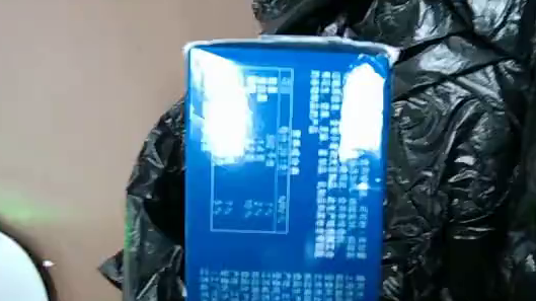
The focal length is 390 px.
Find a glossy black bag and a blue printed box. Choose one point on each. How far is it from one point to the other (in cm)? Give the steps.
Glossy black bag: pixel (472, 149), depth ~ 24.3 cm
Blue printed box: pixel (284, 228), depth ~ 9.4 cm
Offset in the image plane ~ 11.3 cm
Depth offset = 24.3 - 9.4 = 14.9 cm
Total distance = sqrt(offset in the image plane**2 + depth offset**2) = sqrt(11.3**2 + 14.9**2) = 18.7 cm
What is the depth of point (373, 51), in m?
0.089
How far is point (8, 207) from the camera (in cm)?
40.1
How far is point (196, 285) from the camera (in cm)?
9.7
